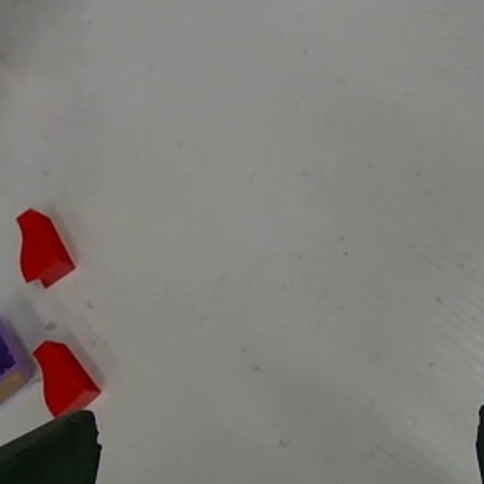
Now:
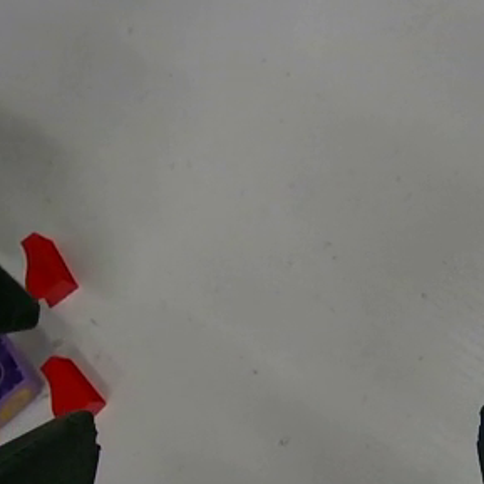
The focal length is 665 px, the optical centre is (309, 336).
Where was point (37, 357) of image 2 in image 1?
[30, 341]
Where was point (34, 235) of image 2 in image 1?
[30, 211]
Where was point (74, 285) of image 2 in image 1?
[71, 266]
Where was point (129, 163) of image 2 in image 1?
[133, 139]
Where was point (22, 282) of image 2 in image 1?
[17, 260]
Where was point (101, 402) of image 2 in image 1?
[96, 391]
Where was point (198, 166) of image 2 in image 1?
[206, 147]
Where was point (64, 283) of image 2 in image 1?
[60, 264]
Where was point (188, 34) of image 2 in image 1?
[201, 2]
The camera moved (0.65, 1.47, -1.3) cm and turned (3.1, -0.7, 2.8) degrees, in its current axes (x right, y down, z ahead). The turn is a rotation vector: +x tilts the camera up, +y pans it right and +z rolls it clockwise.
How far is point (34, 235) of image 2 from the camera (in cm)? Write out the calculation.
Same point in image 1: (30, 211)
Lens distortion: small
Without the rotation = (30, 211) rotated by (-3.1, 0.7, -2.8) degrees = (37, 262)
Disparity in y = 262 − 235 = 27 px
Pixels from centre = 262 − 336 = -74 px
Depth = (focal length × move down − pixels from centre × move ahead) ÷ disparity = (665 × 1.47 − (-74) × (-1.3)) ÷ 27 = (977.55 − 96.2) ÷ 27 = 881.35 ÷ 27 = 32.6 cm
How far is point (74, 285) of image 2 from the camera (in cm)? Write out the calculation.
Same point in image 1: (71, 266)
Lens distortion: small
Without the rotation = (71, 266) rotated by (-3.1, 0.7, -2.8) degrees = (79, 314)
Disparity in y = 314 − 285 = 29 px
Pixels from centre = 314 − 336 = -22 px
Depth = (focal length × move down − pixels from centre × move ahead) ÷ disparity = (665 × 1.47 − (-22) × (-1.3)) ÷ 29 = (977.55 − 28.6) ÷ 29 = 948.95 ÷ 29 = 32.7 cm
